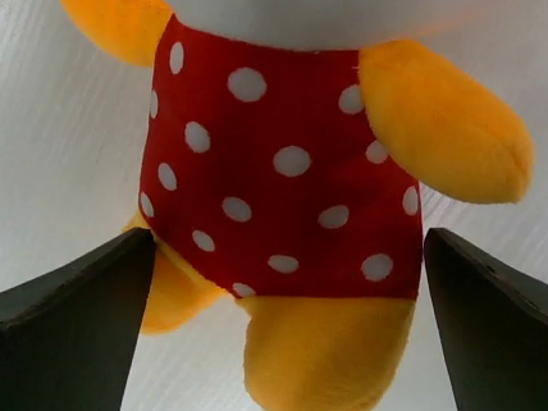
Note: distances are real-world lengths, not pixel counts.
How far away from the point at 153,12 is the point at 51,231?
104 mm

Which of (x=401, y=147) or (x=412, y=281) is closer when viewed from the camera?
(x=401, y=147)

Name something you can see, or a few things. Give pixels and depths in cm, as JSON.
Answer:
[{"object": "orange plush", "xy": [282, 167], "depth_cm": 11.2}]

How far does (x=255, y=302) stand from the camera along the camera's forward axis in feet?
0.435

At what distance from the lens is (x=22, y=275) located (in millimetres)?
205

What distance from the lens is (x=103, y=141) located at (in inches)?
7.22

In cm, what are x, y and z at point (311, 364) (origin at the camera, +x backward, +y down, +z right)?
(-12.6, 3.9, 0.9)

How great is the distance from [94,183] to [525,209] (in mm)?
160

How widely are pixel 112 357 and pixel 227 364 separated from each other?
9.8 centimetres

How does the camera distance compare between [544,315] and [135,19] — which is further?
[135,19]

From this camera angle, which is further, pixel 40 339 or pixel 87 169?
pixel 87 169

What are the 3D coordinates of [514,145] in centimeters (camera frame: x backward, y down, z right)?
(-9.5, -1.2, 4.7)

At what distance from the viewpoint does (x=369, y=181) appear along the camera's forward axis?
115 millimetres

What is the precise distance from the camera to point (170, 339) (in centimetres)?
21.0

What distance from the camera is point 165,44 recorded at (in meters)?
0.118

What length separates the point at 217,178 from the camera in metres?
0.118

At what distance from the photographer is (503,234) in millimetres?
184
